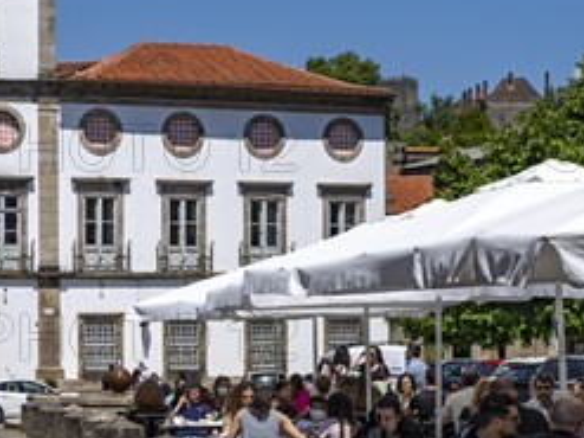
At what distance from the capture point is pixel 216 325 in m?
63.9

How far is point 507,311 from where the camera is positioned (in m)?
53.5

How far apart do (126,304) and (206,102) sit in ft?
24.7

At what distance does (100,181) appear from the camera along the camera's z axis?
6223 cm

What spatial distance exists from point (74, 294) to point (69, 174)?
4.05 m

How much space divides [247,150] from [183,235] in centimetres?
381

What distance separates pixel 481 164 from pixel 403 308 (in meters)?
35.2

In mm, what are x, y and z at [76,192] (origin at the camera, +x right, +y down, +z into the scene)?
(-7249, -877, 61914)

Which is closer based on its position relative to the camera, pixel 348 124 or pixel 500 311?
pixel 500 311

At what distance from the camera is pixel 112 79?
62113mm

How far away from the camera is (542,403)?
17872mm

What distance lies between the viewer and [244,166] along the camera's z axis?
64300mm

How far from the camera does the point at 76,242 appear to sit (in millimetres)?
61826

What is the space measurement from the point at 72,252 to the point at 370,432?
154 feet

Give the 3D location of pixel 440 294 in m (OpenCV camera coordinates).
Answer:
(1.71, 0.87, 21.33)

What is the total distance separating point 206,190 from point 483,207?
48.6 metres

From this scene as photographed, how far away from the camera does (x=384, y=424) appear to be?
15504 mm

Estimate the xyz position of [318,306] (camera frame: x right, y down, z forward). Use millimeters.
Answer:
(388, 1313, 27756)

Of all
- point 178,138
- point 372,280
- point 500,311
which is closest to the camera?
point 372,280

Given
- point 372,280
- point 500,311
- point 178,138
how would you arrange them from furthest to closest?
1. point 178,138
2. point 500,311
3. point 372,280

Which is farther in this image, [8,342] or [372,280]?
[8,342]

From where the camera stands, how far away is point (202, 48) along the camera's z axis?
2676 inches

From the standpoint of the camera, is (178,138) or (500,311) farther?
(178,138)
